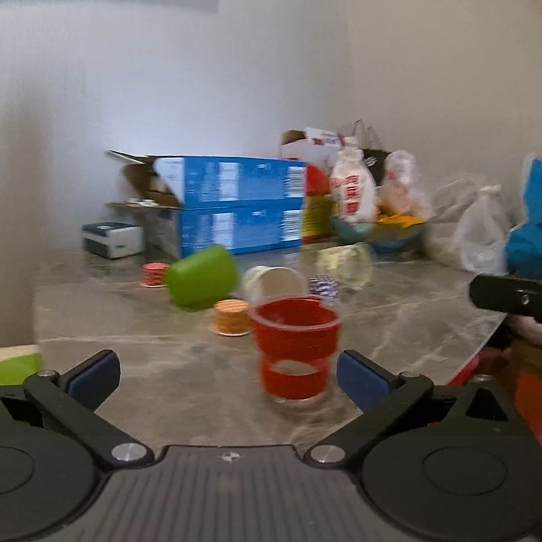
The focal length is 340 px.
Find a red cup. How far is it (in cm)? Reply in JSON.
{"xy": [293, 329], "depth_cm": 22.7}
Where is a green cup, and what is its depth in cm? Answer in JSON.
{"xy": [203, 278], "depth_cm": 43.3}
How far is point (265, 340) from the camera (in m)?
0.242
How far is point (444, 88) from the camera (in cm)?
80.5
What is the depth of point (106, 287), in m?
0.516
